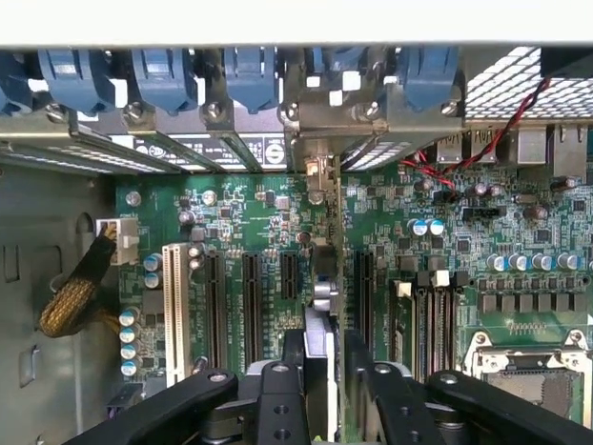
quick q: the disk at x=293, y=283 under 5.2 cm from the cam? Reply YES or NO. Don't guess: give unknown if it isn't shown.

unknown

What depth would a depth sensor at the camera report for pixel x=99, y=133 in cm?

Relative to the camera, pixel x=99, y=133 sits at a depth of 10.4 cm.

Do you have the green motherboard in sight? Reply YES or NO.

YES

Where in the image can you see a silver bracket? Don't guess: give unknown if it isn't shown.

x=320, y=127

